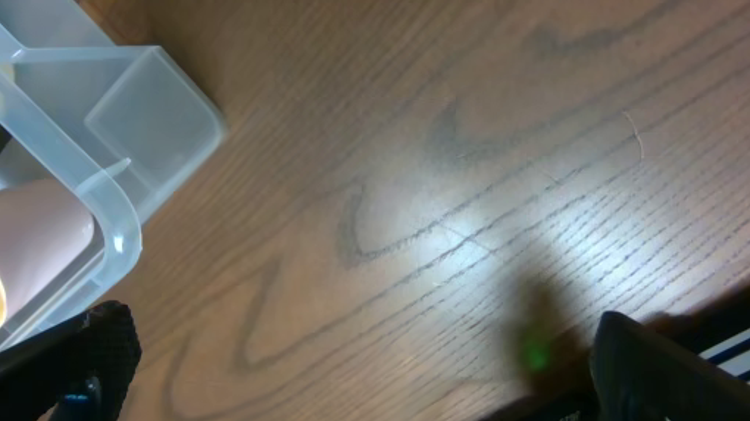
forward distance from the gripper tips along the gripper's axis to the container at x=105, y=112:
21.8 cm
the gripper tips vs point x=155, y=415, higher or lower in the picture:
higher
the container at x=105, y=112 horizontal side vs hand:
left
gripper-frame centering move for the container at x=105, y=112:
16.2 cm to the left and 2.0 cm down
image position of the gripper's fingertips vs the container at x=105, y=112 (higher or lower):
lower
